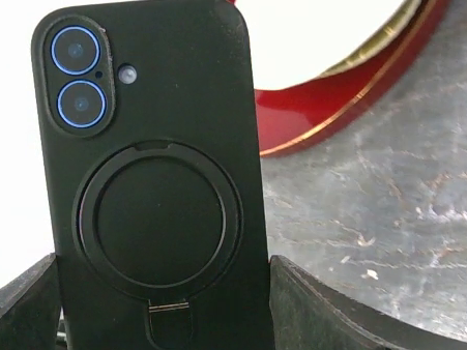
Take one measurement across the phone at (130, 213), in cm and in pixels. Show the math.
True size ~ 7.2 cm
Opposite edges: (52, 221), (262, 201)
Apparent size = sqrt((262 - 52)**2 + (221 - 201)**2) = 211 px
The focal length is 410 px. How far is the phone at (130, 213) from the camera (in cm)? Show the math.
Distance from the camera = focal length * true size / apparent size = 410 * 7.2 / 211 = 14.0 cm
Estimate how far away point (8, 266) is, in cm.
82.4
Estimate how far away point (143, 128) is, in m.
0.135
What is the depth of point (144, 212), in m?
0.137
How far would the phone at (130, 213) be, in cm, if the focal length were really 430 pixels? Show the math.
Distance from the camera = focal length * true size / apparent size = 430 * 7.2 / 211 = 14.7 cm
